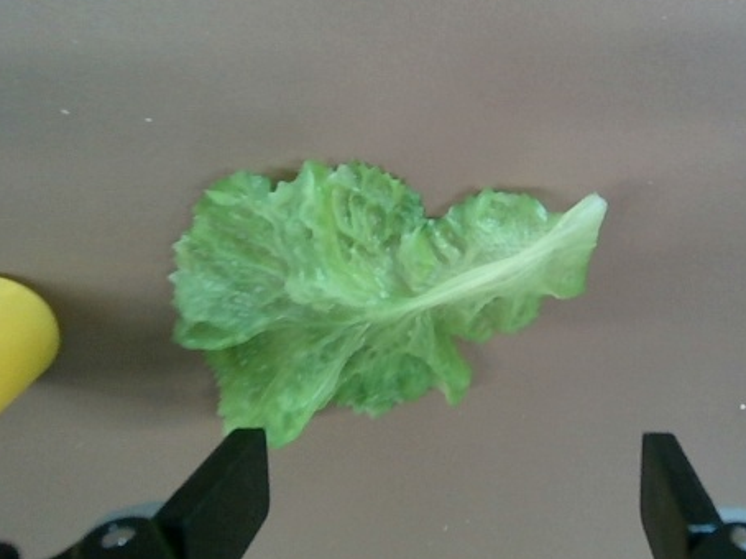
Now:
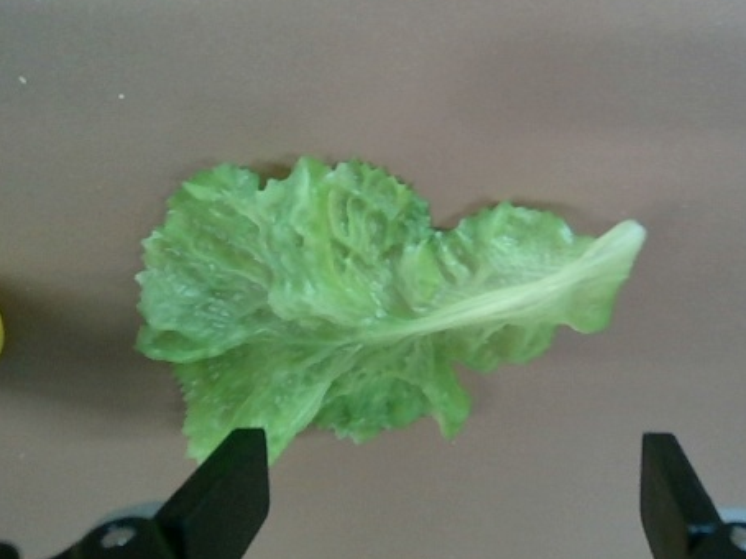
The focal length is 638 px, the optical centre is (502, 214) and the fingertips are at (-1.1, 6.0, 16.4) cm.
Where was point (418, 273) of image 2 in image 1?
[414, 256]
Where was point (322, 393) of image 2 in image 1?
[338, 371]
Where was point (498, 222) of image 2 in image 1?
[482, 207]
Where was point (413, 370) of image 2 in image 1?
[416, 343]
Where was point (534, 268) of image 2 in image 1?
[515, 244]
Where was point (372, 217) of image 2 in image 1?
[371, 211]
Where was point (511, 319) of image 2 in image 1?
[498, 291]
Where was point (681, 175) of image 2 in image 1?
[642, 154]
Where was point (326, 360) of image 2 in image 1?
[339, 339]
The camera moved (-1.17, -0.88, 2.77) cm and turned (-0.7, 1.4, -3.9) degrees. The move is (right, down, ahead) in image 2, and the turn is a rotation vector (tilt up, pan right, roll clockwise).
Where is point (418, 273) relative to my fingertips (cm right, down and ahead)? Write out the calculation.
In image 1: (414, 256)
Lens distortion: small
Corrected for the turn = (414, 256) rotated by (0.7, -1.4, 3.9) degrees = (396, 242)
Parallax in y = 242 - 273 = -31 px
Pixels from centre = 242 - 214 = 28 px
Depth = (focal length * move down - pixels from centre * move ahead) / parallax = (638 * (-0.88) - 28 * 2.77) / (-31) = (-561.44 - 77.56) / (-31) = -639 / (-31) = 20.6 cm
Right of the camera = (x - centre x) * depth / focal length = (418 - 502) * 20.6 / 638 = -2.7 cm
Down from the camera = (y - centre y) * depth / focal length = (273 - 214) * 20.6 / 638 = 1.9 cm
Offset = (right, down, depth) - fingertips = (-2.7, 1.9, 20.6) - (-1.1, 6.0, 16.4) = (-1.6, -4.1, 4.2) cm
Between the fingers? no
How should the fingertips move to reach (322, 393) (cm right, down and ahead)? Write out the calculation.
In image 1: (338, 371)
Lens distortion: small
Corrected for the turn = (338, 371) rotated by (0.7, -1.4, 3.9) degrees = (312, 352)
Parallax in y = 352 - 393 = -41 px
Pixels from centre = 352 - 214 = 138 px
Depth = (focal length * move down - pixels from centre * move ahead) / parallax = (638 * (-0.88) - 138 * 2.77) / (-41) = (-561.44 - 382.26) / (-41) = -943.7 / (-41) = 23.0 cm
Right of the camera = (x - centre x) * depth / focal length = (322 - 502) * 23.0 / 638 = -6.5 cm
Down from the camera = (y - centre y) * depth / focal length = (393 - 214) * 23.0 / 638 = 6.5 cm
Offset = (right, down, depth) - fingertips = (-6.5, 6.5, 23.0) - (-1.1, 6.0, 16.4) = (-5.4, 0.5, 6.6) cm
Between the fingers? no
